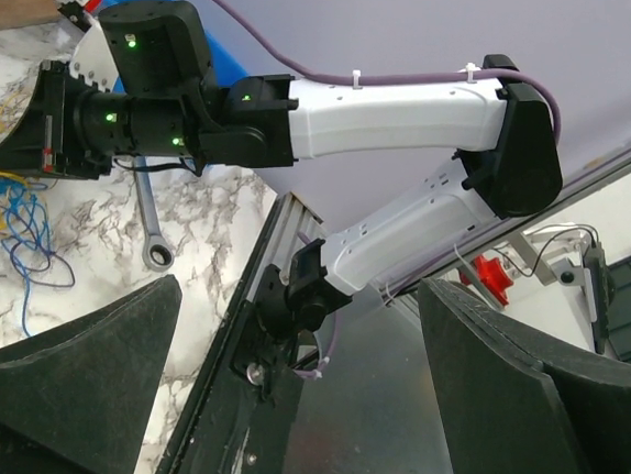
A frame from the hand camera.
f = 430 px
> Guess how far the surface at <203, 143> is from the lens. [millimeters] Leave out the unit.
351
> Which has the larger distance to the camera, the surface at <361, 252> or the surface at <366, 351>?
surface at <366, 351>
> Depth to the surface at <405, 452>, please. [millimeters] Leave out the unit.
688
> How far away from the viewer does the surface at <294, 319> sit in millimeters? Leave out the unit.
545
